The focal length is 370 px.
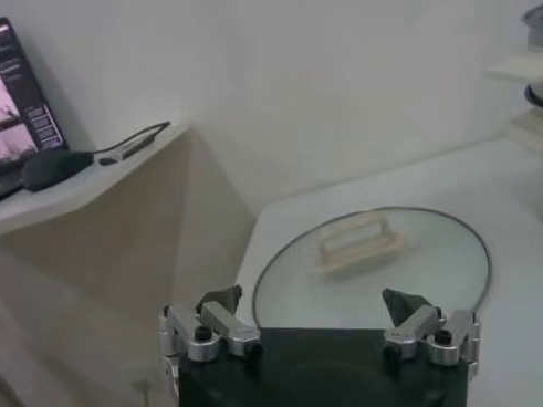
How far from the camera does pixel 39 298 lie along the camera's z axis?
0.937m

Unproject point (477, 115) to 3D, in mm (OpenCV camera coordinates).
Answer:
(362, -155, 611)

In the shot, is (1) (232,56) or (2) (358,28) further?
(1) (232,56)

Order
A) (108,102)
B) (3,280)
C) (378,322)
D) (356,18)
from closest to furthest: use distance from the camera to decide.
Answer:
(378,322) → (356,18) → (108,102) → (3,280)

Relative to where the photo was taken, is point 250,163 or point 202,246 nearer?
point 250,163

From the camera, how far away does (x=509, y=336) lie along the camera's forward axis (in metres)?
0.288

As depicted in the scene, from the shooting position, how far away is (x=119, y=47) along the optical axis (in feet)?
2.130

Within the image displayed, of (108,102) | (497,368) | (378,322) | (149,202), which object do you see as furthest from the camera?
(149,202)

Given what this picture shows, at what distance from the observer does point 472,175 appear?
53.9cm

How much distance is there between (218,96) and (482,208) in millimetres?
470

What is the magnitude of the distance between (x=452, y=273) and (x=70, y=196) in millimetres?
416

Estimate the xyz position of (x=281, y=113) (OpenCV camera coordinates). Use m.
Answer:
(0.019, -0.163, 0.661)

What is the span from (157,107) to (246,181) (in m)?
0.212

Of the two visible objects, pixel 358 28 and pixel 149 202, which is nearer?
pixel 358 28

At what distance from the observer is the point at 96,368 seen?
1025 mm

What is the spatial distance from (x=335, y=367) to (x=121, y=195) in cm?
72.5

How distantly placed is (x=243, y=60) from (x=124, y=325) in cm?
71.3

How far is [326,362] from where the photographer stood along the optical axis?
0.475 feet

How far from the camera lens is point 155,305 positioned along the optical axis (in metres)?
0.901

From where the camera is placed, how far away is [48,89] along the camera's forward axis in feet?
2.290

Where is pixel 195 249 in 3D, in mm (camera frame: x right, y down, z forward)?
(-166, 101, 815)

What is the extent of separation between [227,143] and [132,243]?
330 mm

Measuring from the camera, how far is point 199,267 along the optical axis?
0.835m
